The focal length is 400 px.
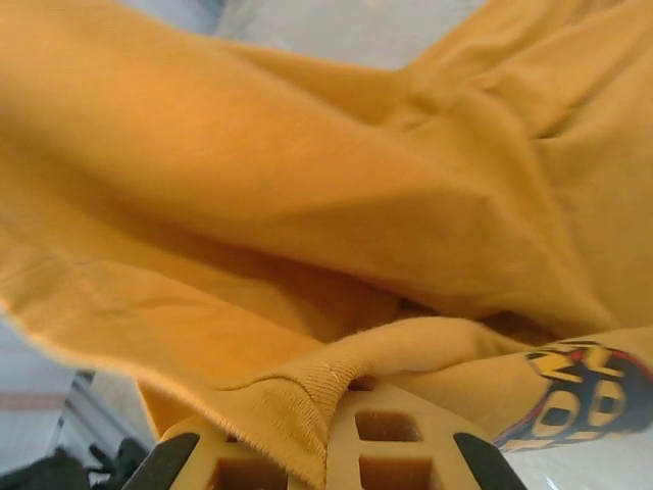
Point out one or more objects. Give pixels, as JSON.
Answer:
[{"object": "ribbed hem", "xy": [337, 383]}]

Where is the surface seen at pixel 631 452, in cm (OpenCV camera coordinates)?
(16.3, 11.2, 21.2)

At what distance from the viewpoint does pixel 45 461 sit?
35.9 centimetres

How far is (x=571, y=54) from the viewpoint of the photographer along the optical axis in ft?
0.929

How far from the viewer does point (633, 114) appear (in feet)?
0.816

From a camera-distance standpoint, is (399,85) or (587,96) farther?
(399,85)

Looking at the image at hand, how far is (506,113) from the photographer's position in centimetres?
29.2

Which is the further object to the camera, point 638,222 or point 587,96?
point 587,96

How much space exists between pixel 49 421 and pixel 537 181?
0.759 meters

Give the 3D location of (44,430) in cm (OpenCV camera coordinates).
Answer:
(-44.3, 29.7, 63.0)

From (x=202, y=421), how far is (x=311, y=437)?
1.9 centimetres

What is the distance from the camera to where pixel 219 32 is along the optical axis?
69.8cm

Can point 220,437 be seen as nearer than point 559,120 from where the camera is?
Yes

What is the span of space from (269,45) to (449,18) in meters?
0.288

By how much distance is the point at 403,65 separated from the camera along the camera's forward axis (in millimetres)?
399

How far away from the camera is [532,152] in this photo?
0.274m

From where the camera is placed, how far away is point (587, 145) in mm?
257

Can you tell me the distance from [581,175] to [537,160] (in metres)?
0.028
